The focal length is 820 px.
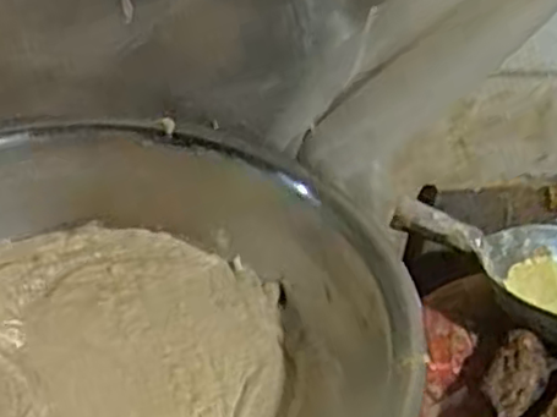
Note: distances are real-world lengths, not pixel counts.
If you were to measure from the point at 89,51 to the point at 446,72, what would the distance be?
39.8 cm

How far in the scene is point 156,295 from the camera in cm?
93.5

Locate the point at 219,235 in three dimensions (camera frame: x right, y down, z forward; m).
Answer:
(-0.071, 0.033, 1.003)

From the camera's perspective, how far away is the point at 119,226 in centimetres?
100.5

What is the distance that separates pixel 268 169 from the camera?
971 mm

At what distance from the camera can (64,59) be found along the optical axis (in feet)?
3.118

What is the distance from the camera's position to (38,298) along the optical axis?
2.973 ft

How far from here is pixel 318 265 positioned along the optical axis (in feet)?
3.121

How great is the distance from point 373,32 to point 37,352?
1.636ft

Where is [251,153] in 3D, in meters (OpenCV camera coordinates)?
(-0.031, -0.064, 0.972)

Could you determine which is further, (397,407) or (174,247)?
(174,247)

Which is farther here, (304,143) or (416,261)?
(416,261)

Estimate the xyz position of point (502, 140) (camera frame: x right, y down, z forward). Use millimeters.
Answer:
(302, -92, 1112)

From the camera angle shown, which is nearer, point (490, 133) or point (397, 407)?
point (397, 407)

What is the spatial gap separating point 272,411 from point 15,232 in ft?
1.225

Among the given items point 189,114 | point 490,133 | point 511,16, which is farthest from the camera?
point 490,133

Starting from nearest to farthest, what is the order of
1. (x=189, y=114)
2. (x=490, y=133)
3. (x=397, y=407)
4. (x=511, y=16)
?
(x=397, y=407)
(x=511, y=16)
(x=189, y=114)
(x=490, y=133)

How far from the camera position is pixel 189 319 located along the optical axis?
2.995ft

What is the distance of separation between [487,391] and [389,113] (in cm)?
32.8

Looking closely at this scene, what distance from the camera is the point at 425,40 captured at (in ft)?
2.983

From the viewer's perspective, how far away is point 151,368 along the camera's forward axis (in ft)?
2.804

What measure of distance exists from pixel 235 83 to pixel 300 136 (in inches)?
3.75

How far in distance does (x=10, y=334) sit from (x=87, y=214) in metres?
0.190
